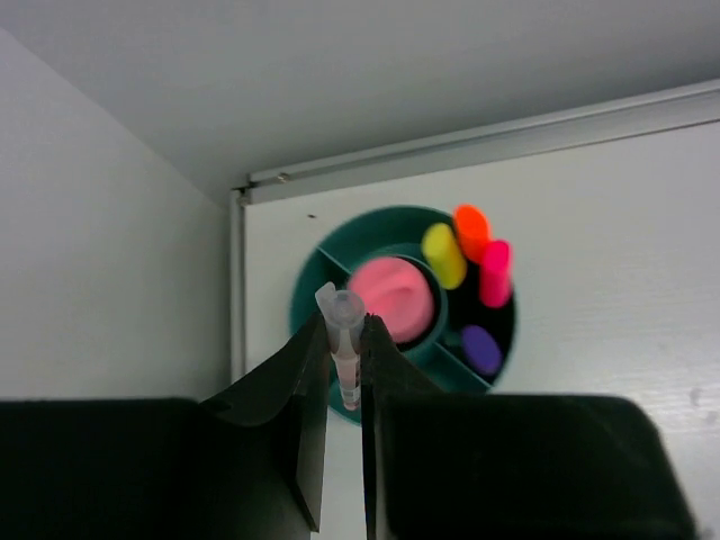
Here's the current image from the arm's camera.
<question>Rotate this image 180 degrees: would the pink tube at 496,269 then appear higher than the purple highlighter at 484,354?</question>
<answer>no</answer>
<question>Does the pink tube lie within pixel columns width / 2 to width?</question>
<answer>yes</answer>
